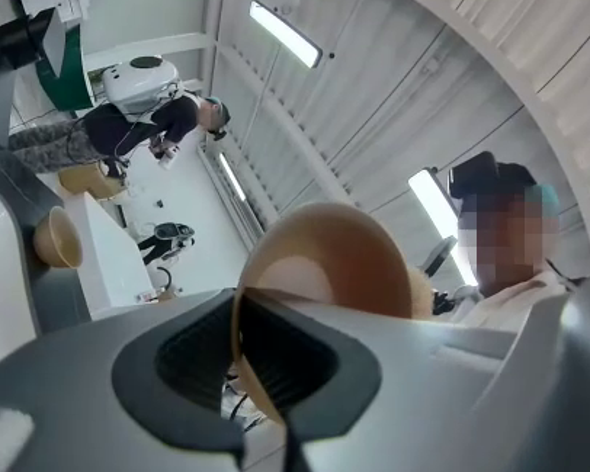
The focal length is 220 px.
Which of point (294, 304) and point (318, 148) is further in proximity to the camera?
point (318, 148)

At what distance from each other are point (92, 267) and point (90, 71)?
3176 millimetres

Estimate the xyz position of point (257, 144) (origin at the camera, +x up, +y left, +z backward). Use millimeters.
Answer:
(1547, 591, -3464)

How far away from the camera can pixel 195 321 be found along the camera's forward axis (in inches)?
2.96

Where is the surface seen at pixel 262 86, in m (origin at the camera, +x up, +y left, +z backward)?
(2.048, 0.369, -2.547)

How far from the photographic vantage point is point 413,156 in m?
1.735

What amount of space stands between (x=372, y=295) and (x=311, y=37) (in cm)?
252.4

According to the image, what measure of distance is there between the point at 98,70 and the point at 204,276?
3.939m

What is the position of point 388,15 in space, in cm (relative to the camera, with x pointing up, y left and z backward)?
(156.5, -83.9, -113.9)

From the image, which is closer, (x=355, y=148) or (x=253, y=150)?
(x=355, y=148)

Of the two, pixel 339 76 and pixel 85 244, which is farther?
pixel 339 76

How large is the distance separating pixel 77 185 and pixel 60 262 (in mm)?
2651

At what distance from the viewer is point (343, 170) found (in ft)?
7.933

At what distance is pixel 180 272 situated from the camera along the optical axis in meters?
3.719

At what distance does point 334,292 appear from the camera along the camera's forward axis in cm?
16.1

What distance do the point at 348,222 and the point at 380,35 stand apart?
2022 millimetres

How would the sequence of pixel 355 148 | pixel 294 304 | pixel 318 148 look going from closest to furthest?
pixel 294 304 < pixel 355 148 < pixel 318 148

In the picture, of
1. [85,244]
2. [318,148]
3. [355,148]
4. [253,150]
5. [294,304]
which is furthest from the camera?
[253,150]

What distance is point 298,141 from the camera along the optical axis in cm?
250.7

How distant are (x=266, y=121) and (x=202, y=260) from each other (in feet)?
9.091

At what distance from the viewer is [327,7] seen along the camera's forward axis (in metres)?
1.371

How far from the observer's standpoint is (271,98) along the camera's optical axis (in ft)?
8.395

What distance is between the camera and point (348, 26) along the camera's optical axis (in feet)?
4.583
